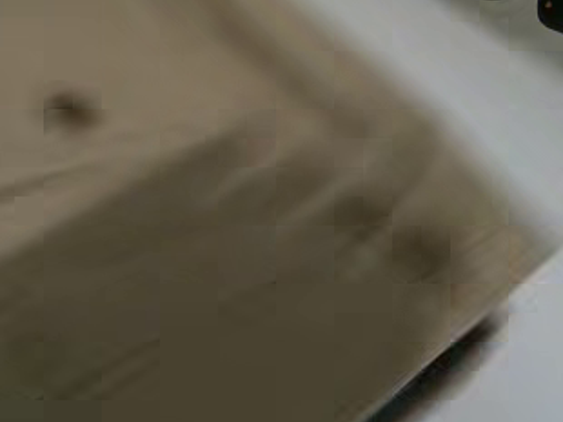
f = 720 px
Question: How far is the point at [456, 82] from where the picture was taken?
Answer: about 21.3 inches

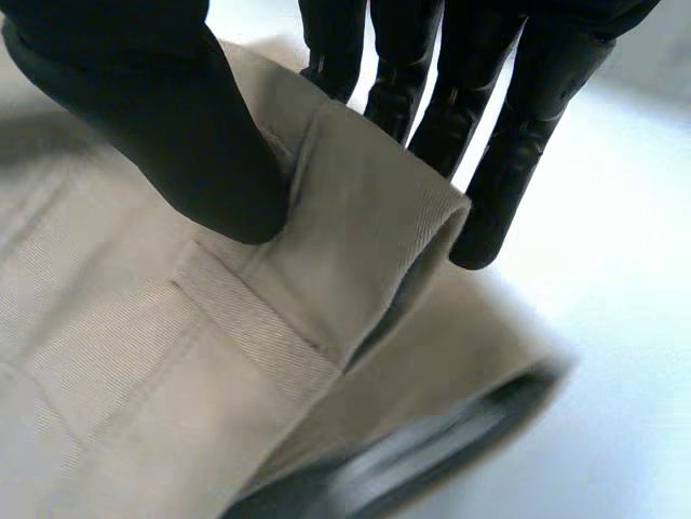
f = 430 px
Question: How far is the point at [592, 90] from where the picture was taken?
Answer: about 20.9 inches

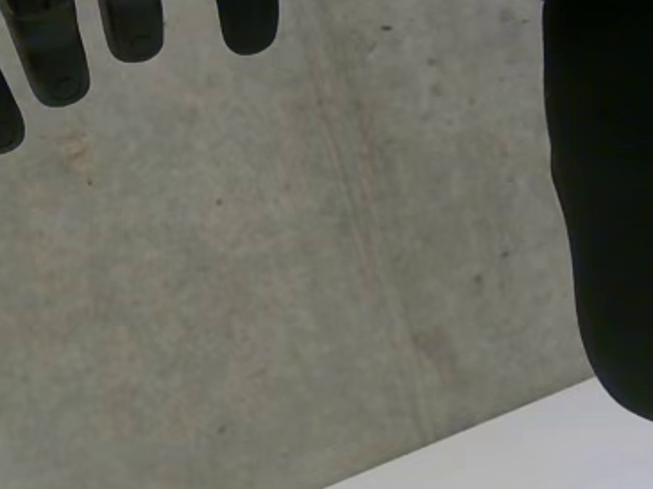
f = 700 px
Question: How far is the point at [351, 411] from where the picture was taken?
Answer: about 28.9 inches

